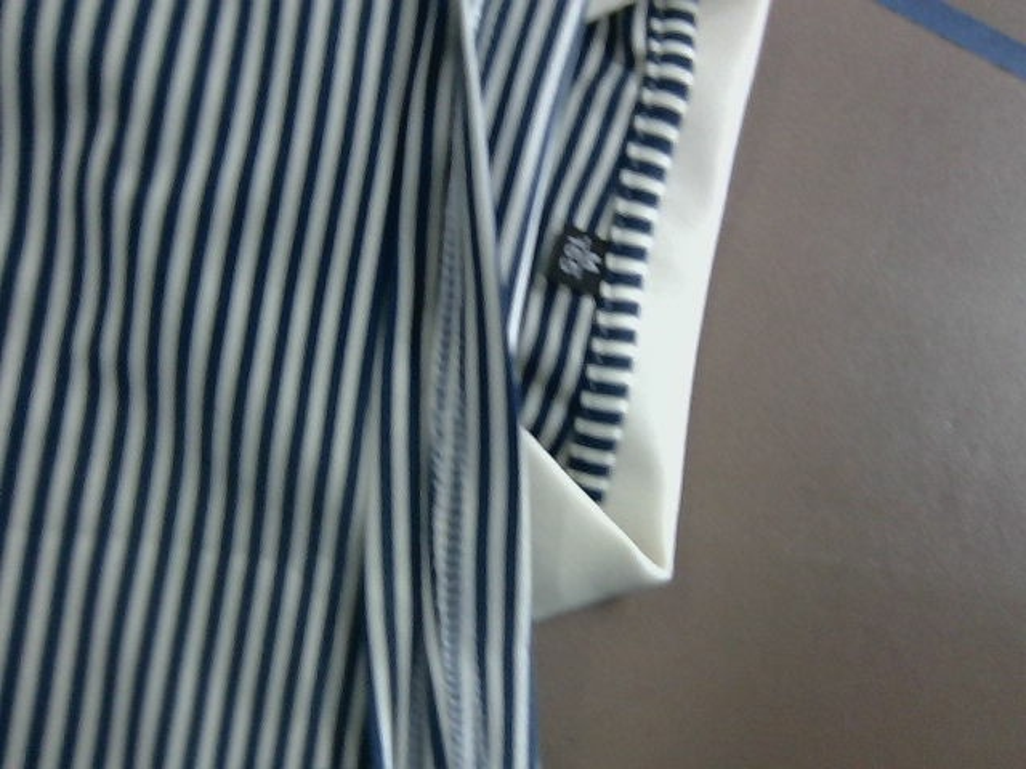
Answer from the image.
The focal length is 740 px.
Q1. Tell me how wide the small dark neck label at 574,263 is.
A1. 1.3 cm

